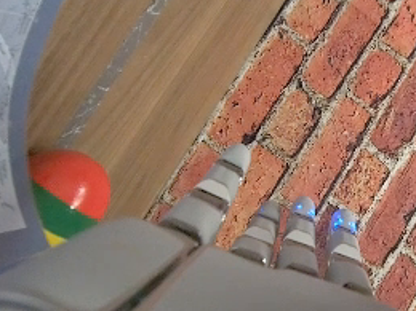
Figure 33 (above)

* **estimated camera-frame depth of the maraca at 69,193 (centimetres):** 26
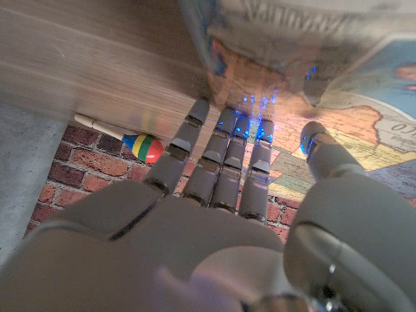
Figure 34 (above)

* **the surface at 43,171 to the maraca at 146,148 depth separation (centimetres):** 35
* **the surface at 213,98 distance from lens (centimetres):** 16
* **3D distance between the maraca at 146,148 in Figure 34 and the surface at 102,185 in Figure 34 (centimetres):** 42
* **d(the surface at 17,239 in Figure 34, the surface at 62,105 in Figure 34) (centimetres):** 62
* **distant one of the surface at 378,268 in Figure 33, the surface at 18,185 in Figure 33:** surface at 378,268 in Figure 33
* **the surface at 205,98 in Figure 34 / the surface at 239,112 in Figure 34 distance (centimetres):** 3
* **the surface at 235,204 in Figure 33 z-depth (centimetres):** 55
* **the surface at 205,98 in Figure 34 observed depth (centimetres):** 16
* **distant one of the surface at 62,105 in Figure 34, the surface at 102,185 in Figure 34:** surface at 102,185 in Figure 34
